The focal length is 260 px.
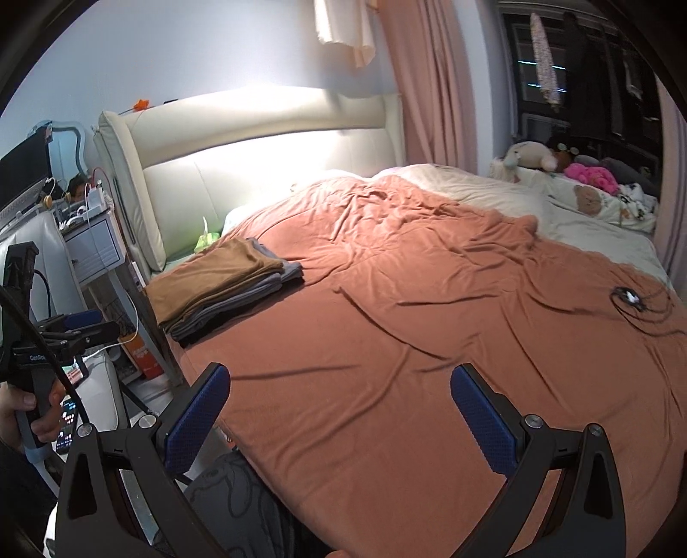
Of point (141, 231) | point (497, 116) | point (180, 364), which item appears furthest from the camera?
point (497, 116)

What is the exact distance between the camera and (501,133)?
4.556ft

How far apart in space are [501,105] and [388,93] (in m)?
0.804

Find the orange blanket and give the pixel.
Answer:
(430, 343)

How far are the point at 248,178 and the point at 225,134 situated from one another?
0.839ft

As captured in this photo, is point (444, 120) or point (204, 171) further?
point (444, 120)

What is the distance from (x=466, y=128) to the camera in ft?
4.551

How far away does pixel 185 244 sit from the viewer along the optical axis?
1.033 m

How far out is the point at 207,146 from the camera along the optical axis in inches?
38.71

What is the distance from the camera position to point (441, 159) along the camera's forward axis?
1.556 metres

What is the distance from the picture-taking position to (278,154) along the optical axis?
4.016 feet

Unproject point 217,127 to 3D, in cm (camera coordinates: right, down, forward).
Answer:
(-59.3, -73.6, 97.2)

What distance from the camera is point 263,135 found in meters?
1.149

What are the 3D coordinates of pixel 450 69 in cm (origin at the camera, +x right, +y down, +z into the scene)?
(63.7, -136.1, 117.8)

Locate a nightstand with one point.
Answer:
(92, 247)

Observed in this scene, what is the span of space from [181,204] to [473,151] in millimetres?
1669

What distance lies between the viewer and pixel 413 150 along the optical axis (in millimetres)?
1688

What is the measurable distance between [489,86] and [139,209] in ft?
6.396
